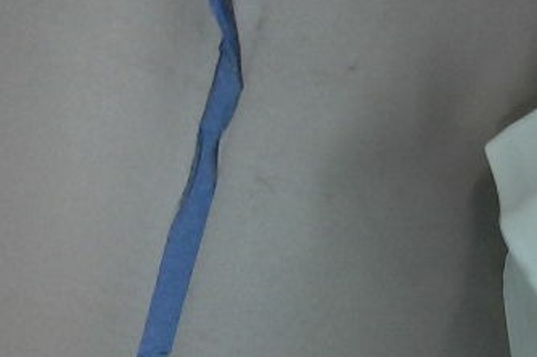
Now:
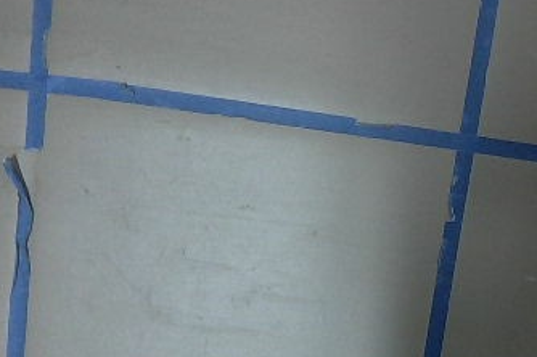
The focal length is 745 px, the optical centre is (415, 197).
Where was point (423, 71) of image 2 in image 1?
out of view
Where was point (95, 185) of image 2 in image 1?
[372, 60]
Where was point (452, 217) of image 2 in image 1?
out of view
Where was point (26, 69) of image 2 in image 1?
out of view
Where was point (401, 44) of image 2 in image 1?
out of view
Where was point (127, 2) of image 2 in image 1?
out of view
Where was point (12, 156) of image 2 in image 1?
out of view
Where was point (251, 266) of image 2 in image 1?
out of view
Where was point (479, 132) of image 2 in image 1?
out of view
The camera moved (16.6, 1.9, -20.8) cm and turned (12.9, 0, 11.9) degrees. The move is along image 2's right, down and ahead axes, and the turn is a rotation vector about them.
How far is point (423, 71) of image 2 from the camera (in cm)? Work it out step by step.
Match in image 1: out of view, so can't triangulate
Depth by eye ≈ 42.1 cm
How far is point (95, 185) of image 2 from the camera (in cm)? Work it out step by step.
Match in image 1: (372, 60)
Lens distortion: small
With the camera's turn undone = (372, 60) rotated by (-12.9, 0, -11.9) degrees = (363, 240)
Disparity in x = 363 - 95 = 268 px
Pixels from centre = 363 - 415 = -52 px
Depth = (focal length × move right - pixels from centre × move ahead) / disparity = (745 × 16.6 - (-52) × (-20.8)) / 268 = (12367 - 1081.6) / 268 = 11285.4 / 268 = 42.1 cm
